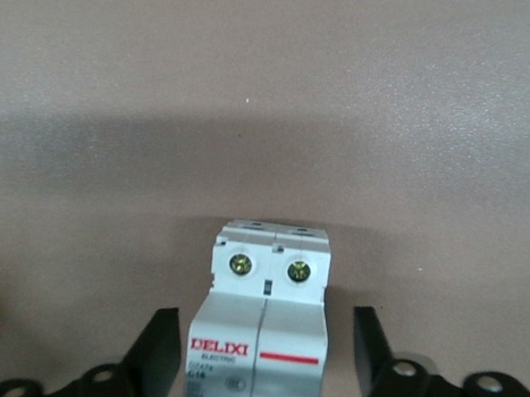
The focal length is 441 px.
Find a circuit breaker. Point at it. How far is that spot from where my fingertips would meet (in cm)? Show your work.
Where the fingertips would meet: at (265, 325), depth ≈ 16.4 cm
Circuit breaker: at (262, 330), depth ≈ 11.5 cm
Forward = object depth - fingertip depth = 11.5 - 16.4 = -4.9 cm
Right of the fingertips ≈ 0.2 cm
Down from the fingertips ≈ -1.6 cm
Straight-line distance = sqrt(forward^2 + right^2 + down^2) = sqrt((-4.9)^2 + 0.2^2 + (-1.6)^2) = 5.2 cm
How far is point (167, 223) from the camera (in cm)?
17.3
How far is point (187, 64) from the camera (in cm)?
16.8
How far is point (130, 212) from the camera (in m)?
0.174
